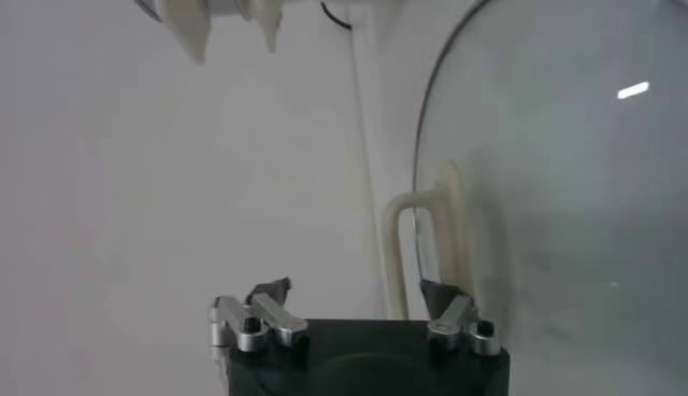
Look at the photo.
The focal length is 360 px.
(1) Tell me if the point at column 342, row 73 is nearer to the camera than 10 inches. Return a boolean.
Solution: false
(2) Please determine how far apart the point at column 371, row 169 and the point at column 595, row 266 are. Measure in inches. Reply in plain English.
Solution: In the real scene, the point at column 371, row 169 and the point at column 595, row 266 are separated by 16.8 inches, point to point.
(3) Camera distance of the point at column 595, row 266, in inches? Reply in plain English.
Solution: Measured from the camera, the point at column 595, row 266 is 6.7 inches away.
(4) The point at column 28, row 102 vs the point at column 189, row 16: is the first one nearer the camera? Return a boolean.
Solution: false
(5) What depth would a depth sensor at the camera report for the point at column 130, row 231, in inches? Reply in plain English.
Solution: Relative to the camera, the point at column 130, row 231 sits at a depth of 22.1 inches.
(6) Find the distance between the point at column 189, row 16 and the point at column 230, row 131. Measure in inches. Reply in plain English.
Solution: distance from the point at column 189, row 16 to the point at column 230, row 131 is roughly 14.1 inches
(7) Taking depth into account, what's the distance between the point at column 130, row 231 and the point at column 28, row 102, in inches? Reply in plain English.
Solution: A string stretched from the point at column 130, row 231 to the point at column 28, row 102 would measure 10.3 inches.
